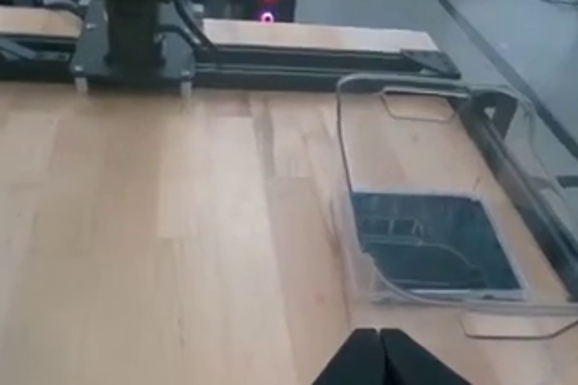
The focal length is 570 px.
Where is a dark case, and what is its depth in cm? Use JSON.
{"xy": [436, 239], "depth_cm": 49.7}
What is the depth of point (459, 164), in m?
0.590
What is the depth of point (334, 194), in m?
0.527
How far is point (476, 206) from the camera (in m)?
0.540
